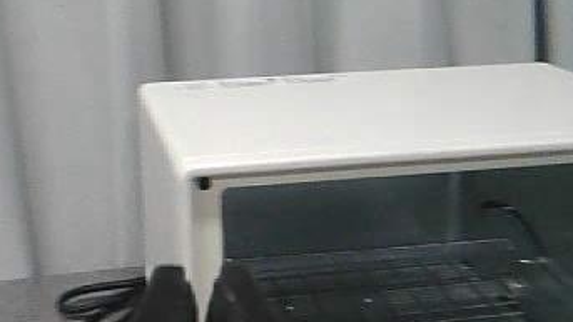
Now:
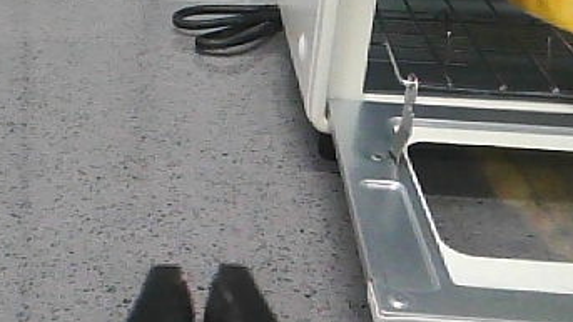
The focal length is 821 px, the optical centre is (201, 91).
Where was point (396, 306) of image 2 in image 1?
out of view
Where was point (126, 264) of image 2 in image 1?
out of view
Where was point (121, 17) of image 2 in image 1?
[9, 303]
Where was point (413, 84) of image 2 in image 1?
out of view
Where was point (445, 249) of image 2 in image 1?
out of view
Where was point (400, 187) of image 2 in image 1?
out of view
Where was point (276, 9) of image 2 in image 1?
[146, 276]
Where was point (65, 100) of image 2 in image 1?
out of view
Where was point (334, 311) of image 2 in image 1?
out of view
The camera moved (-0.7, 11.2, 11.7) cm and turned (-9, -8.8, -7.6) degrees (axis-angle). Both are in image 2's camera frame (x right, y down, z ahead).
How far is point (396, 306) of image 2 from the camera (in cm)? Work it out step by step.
Match in image 1: out of view, so can't triangulate
Estimated depth ≈ 28.3 cm
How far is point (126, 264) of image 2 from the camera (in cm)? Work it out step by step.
Match in image 1: out of view, so can't triangulate
Estimated depth ≈ 35.8 cm
